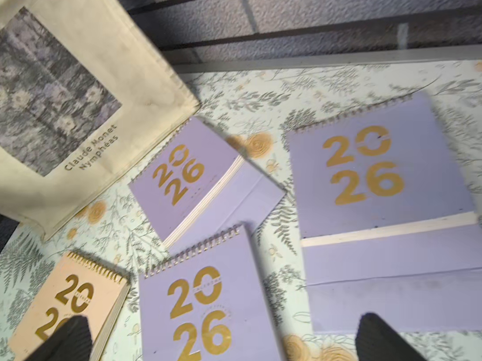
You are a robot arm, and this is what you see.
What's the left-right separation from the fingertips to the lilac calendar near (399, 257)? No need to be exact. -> Right by 16 cm
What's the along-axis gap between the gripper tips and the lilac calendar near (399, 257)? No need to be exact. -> 14 cm
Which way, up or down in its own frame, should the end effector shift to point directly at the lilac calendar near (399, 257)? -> Down
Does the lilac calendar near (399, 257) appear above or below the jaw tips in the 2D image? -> Above
